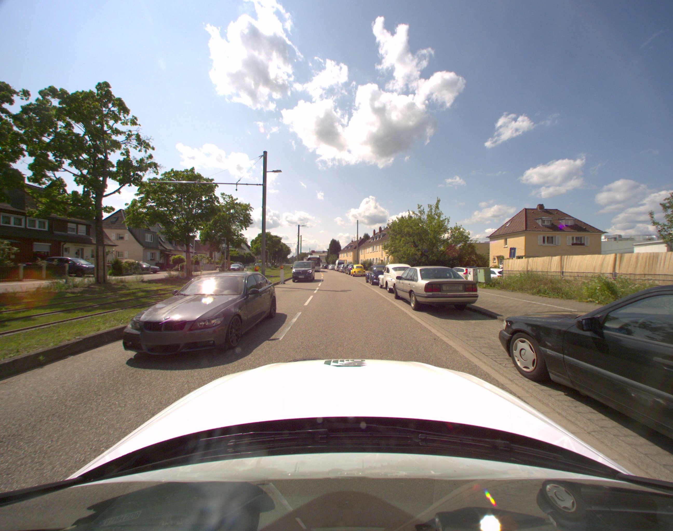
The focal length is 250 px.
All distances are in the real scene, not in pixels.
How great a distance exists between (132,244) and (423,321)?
1800 inches

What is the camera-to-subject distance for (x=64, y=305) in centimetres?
920

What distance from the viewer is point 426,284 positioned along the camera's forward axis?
23.9 ft

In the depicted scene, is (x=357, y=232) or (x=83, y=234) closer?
(x=83, y=234)

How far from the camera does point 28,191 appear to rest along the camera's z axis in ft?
44.5

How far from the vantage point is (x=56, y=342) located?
4.67 m

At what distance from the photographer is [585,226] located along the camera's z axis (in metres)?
36.2

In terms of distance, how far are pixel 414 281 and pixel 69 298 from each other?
48.2 feet

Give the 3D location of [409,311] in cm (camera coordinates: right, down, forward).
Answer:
(218, 151, 804)

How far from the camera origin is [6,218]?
73.8 feet

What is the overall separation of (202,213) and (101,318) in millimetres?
20477

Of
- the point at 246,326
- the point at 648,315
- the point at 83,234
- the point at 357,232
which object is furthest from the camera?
the point at 357,232

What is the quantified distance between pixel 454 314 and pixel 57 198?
71.3ft

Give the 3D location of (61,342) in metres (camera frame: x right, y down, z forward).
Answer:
(-5.07, 1.41, 4.56)

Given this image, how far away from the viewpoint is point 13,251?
2225cm

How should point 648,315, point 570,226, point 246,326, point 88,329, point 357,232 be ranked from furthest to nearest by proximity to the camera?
1. point 357,232
2. point 570,226
3. point 88,329
4. point 246,326
5. point 648,315

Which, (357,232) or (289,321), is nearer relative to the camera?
(289,321)

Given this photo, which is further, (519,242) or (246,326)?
(519,242)

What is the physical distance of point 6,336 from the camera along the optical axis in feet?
17.7

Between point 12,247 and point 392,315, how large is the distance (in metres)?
34.0

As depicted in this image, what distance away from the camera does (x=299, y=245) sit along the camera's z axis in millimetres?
46281

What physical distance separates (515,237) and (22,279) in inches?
2058

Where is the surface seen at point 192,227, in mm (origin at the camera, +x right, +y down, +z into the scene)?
(-17903, -4304, 30335)
